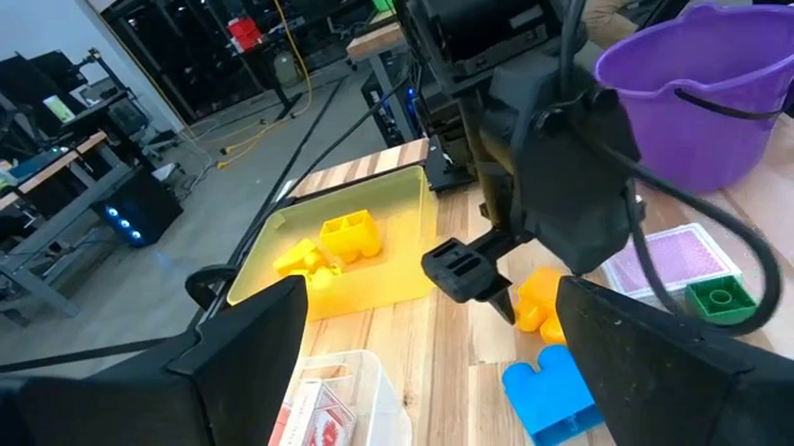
Project the fingertip-to-yellow plastic building brick @ (349, 233) vector onto the approach axis: how long is it?
1: 99 millimetres
2: 387 millimetres
3: 767 millimetres
4: 196 millimetres
2: 387 millimetres
What advance is still needed to bring the fingertips level with the yellow bin @ (385, 280)?
1: 579 millimetres
2: 294 millimetres
3: 149 millimetres
2: 294 millimetres
Must the end effector translate rightward to align with the yellow plastic building brick @ (349, 233)?
1: Yes
2: No
2: No
Where's the yellow bin @ (385, 280) relative to the claw, left or right?
1: left
2: right
1: left
